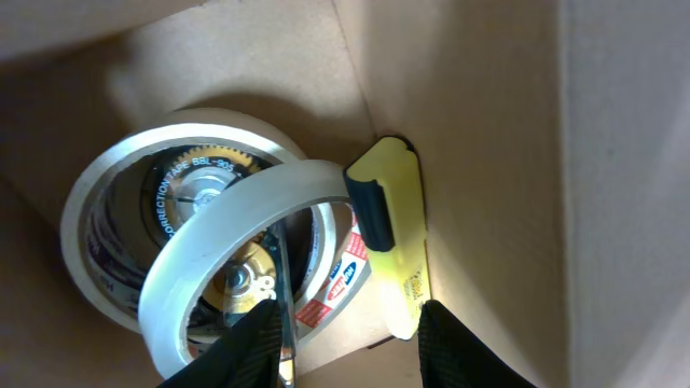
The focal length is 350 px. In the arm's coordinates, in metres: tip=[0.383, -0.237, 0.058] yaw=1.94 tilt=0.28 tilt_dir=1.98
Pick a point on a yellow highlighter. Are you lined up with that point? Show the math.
Yellow highlighter: at (382, 176)
Where the gripper would land: (313, 232)
Error right in the image: about 0.018 m
Error up in the image: about 0.032 m
Image right, in the arm's axes = (cos(yaw), sin(yaw)) = (cos(1.94), sin(1.94)) = (-0.361, 0.933)
Image up, in the arm's axes = (-sin(yaw), cos(yaw)) = (-0.933, -0.361)
Move = error right * image right + error up * image up = 0.018 * (-0.361, 0.933) + 0.032 * (-0.933, -0.361) = (-0.036, 0.005) m
Goal = tip + move = (0.383, -0.237) + (-0.036, 0.005) = (0.347, -0.232) m
Length of the move = sqrt((-0.036)^2 + 0.005^2) = 0.036 m
Lined up (within 0.02 m)? 0.036 >= 0.02, so no
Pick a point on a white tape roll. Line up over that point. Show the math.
White tape roll: at (305, 181)
Where the gripper would land: (313, 232)
Error right in the image: about -0.005 m
Error up in the image: about 0.031 m
Image right, in the arm's axes = (cos(yaw), sin(yaw)) = (cos(1.94), sin(1.94)) = (-0.361, 0.933)
Image up, in the arm's axes = (-sin(yaw), cos(yaw)) = (-0.933, -0.361)
Move = error right * image right + error up * image up = -0.005 * (-0.361, 0.933) + 0.031 * (-0.933, -0.361) = (-0.027, -0.016) m
Goal = tip + move = (0.383, -0.237) + (-0.027, -0.016) = (0.356, -0.253) m
Length of the move = sqrt((-0.027)^2 + (-0.016)^2) = 0.031 m
Already lined up (within 0.02 m)? 0.031 >= 0.02, so no
